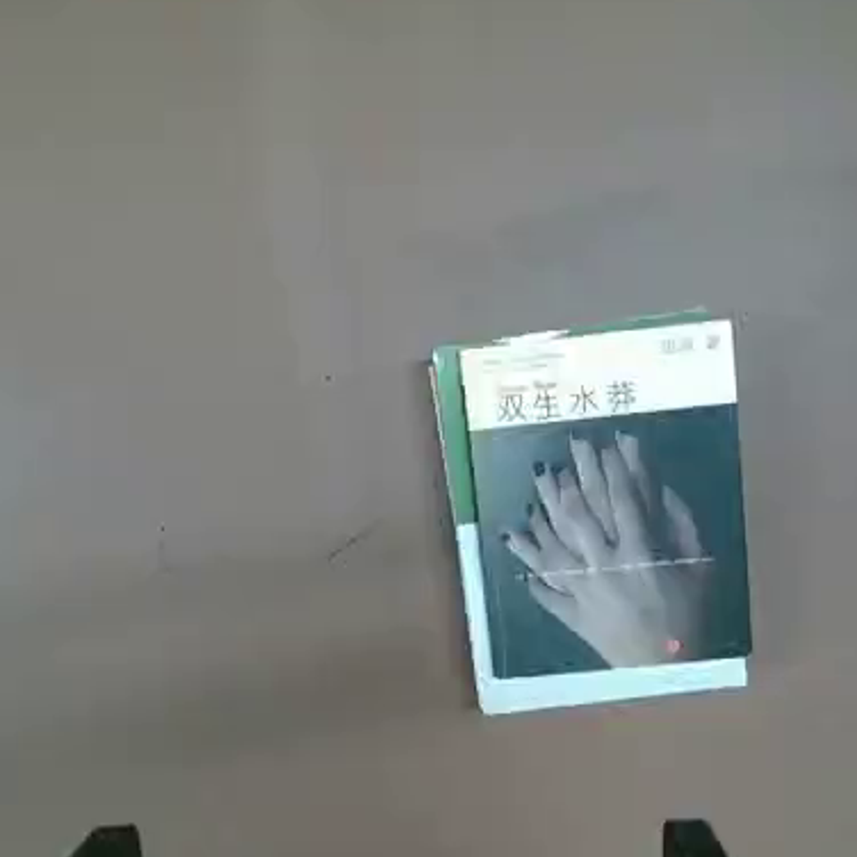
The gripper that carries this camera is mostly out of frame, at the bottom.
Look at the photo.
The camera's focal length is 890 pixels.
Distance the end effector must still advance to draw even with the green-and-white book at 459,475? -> Around 417 millimeters to go.
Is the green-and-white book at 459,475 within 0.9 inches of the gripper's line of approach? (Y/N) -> N
